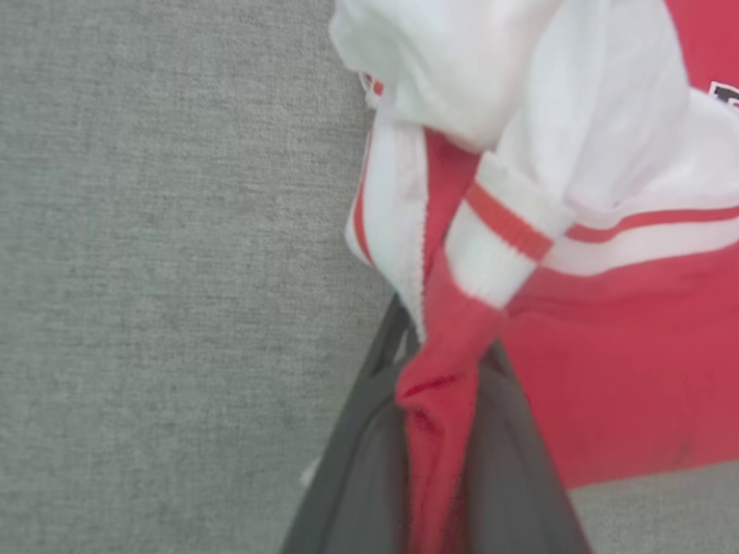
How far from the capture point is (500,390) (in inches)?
2.87

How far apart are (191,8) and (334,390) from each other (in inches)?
5.21

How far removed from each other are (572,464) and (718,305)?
0.074 m

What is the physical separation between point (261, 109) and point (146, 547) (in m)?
0.130

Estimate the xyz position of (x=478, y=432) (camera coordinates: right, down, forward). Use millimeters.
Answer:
(15, 21, 70)

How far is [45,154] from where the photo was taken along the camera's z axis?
164mm

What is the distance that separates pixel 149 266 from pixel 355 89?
8.4 centimetres

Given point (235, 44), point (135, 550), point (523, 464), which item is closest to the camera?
point (523, 464)

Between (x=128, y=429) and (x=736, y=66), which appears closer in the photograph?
(x=128, y=429)

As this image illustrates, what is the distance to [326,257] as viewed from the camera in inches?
6.39

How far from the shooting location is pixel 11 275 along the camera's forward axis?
0.158m

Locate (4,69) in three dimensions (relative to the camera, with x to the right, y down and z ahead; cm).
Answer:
(-11.0, -6.3, 16.9)

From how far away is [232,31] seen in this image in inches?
6.86

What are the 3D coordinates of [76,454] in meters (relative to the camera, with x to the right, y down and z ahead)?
(-0.078, 0.048, 0.153)

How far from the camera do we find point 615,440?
16.0 cm

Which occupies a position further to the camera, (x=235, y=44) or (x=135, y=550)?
(x=235, y=44)

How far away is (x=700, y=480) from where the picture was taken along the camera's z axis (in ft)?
0.542

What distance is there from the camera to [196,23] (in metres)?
0.174

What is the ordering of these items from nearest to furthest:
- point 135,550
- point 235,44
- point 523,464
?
point 523,464 → point 135,550 → point 235,44

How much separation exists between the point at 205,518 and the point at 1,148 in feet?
0.398

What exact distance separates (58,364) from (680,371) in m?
0.187

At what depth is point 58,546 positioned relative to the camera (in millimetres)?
150

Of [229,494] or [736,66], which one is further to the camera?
[736,66]
